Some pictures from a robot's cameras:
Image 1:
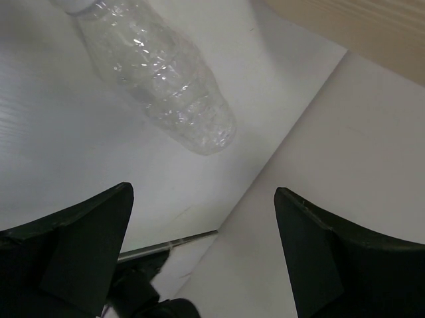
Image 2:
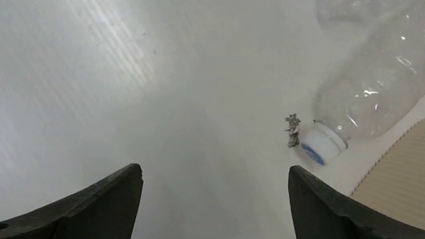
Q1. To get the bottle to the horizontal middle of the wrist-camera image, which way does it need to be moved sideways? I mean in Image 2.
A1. left

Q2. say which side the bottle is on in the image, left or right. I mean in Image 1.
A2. left

